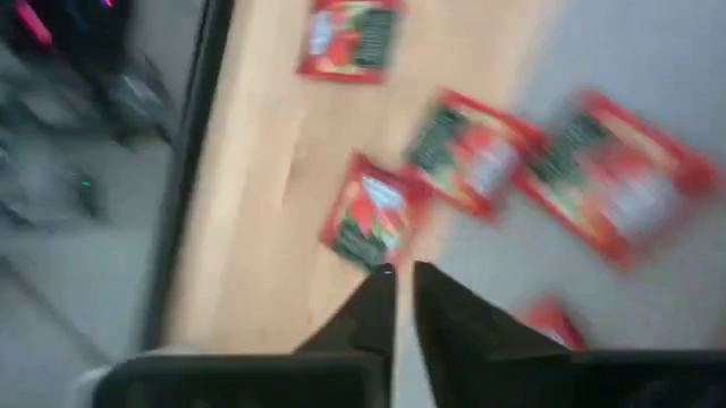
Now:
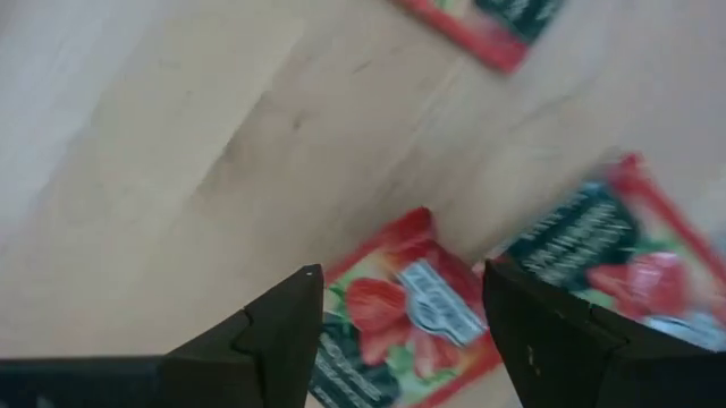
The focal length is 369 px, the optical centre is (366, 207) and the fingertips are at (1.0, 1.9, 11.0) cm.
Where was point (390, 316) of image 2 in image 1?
[367, 209]
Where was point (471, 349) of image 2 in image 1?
[403, 206]
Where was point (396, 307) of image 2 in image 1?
[368, 204]
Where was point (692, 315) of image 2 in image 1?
[494, 143]
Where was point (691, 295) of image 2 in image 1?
[493, 135]
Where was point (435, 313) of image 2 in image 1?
[383, 198]
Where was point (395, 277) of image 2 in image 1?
[362, 190]
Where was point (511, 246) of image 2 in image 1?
[411, 153]
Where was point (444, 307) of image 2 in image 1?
[383, 191]
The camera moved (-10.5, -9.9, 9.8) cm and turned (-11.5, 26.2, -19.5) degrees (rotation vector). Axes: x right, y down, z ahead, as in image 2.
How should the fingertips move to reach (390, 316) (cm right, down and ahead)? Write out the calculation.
In image 1: (367, 209)
Lens distortion: small
With the camera's turn undone = (367, 209) rotated by (11.5, -26.2, 19.5) degrees = (200, 99)
Disparity in y = 99 - 316 = -217 px
Pixels from centre = 99 - 207 = -108 px
Depth = (focal length * move down - pixels from centre * move ahead) / disparity = (369 * (-9.9) - (-108) * 9.8) / (-217) = (-3653.1 - (-1058.4)) / (-217) = -2594.7 / (-217) = 12.0 cm
Right of the camera = (x - centre x) * depth / focal length = (390 - 366) * 12.0 / 369 = 0.8 cm
Down from the camera = (y - centre y) * depth / focal length = (316 - 207) * 12.0 / 369 = 3.5 cm
From the fingertips = (right, down, depth) - fingertips = (0.8, 3.5, 12.0) - (1.0, 1.9, 11.0) = (-0.2, 1.6, 1.0) cm
Between the fingers? no
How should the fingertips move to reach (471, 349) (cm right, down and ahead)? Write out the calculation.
In image 1: (403, 206)
Lens distortion: small
With the camera's turn undone = (403, 206) rotated by (11.5, -26.2, 19.5) degrees = (242, 112)
Disparity in y = 112 - 349 = -237 px
Pixels from centre = 112 - 207 = -95 px
Depth = (focal length * move down - pixels from centre * move ahead) / disparity = (369 * (-9.9) - (-95) * 9.8) / (-237) = (-3653.1 - (-931)) / (-237) = -2722.1 / (-237) = 11.5 cm
Right of the camera = (x - centre x) * depth / focal length = (471 - 366) * 11.5 / 369 = 3.3 cm
Down from the camera = (y - centre y) * depth / focal length = (349 - 207) * 11.5 / 369 = 4.4 cm
From the fingertips = (right, down, depth) - fingertips = (3.3, 4.4, 11.5) - (1.0, 1.9, 11.0) = (2.3, 2.5, 0.5) cm
Between the fingers? no
